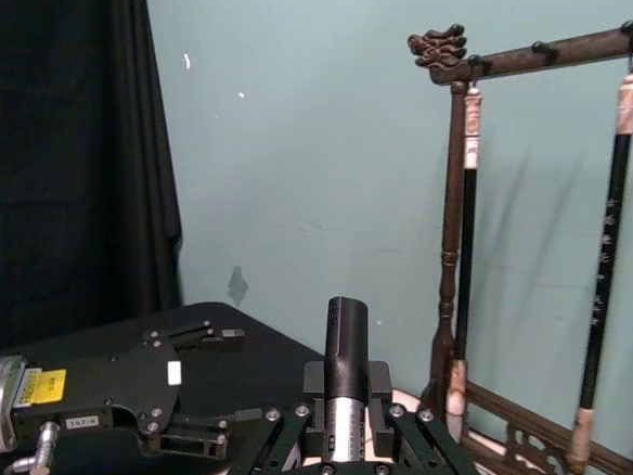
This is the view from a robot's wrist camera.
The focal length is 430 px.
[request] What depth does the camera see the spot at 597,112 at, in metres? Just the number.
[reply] 0.321
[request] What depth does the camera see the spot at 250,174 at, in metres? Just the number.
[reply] 0.698
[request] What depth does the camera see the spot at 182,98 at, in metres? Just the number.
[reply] 0.841
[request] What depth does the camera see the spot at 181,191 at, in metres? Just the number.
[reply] 0.907
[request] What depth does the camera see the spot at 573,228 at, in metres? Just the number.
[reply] 0.345
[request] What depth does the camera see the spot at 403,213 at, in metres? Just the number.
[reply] 0.478
